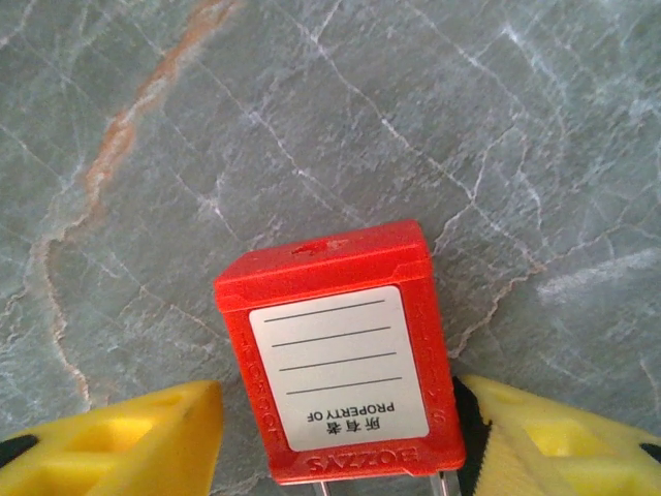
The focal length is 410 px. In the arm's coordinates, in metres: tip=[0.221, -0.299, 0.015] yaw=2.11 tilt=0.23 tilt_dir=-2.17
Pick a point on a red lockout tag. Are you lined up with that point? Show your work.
Red lockout tag: at (334, 317)
Spot straight below the gripper: (330, 399)
Offset right in the picture ≈ 0.003 m
Offset up in the picture ≈ 0.028 m
Picture right, in the arm's axes = (cos(yaw), sin(yaw)) = (cos(2.11), sin(2.11)) = (-0.513, 0.858)
Picture up, in the arm's axes = (-sin(yaw), cos(yaw)) = (-0.858, -0.513)
Move = offset right * picture right + offset up * picture up = 0.003 * (-0.513, 0.858) + 0.028 * (-0.858, -0.513) = (-0.026, -0.012) m
Goal = tip + move = (0.221, -0.299) + (-0.026, -0.012) = (0.195, -0.311) m
Length of the move = sqrt((-0.026)^2 + (-0.012)^2) = 0.029 m
Lined up (within 0.02 m)? 0.029 >= 0.02, so no
